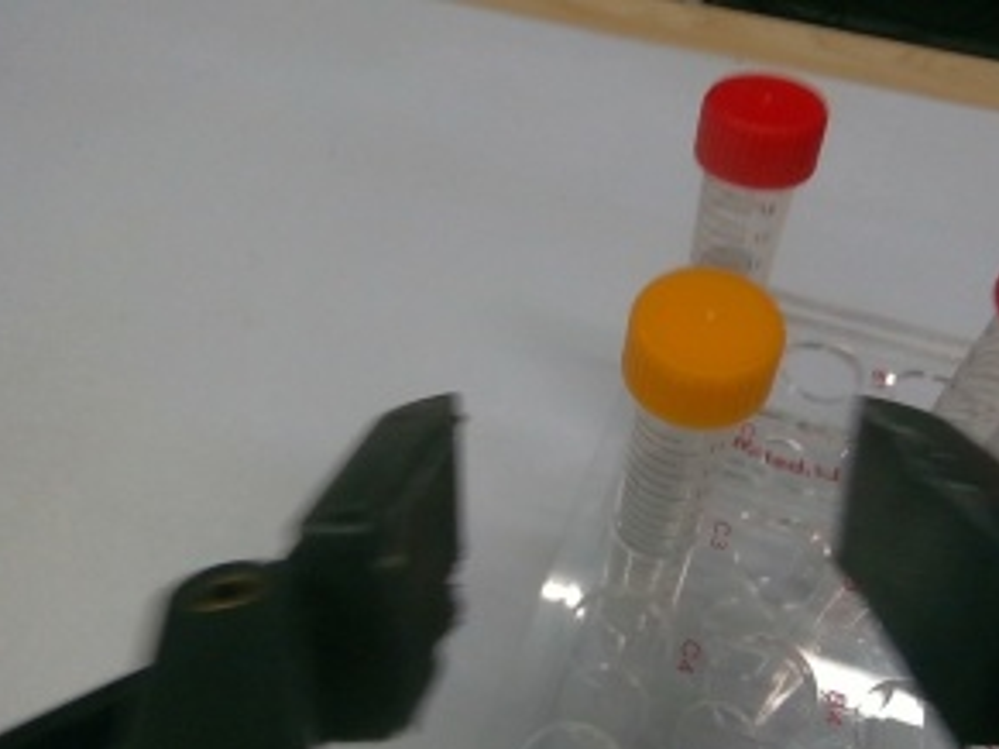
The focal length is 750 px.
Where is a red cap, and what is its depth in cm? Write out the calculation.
Location: (763, 115)
Edge pixels: (703, 119), (817, 142)
Span in the image = √((817 − 703)² + (142 − 119)²) = 116 px
Physical span ≈ 1.8 cm
Distance = focal length × physical span / span in the image = 750 × 1.8 / 116 = 11.6 cm
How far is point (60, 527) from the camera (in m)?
0.21
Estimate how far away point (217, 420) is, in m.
0.23
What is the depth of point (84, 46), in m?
0.36
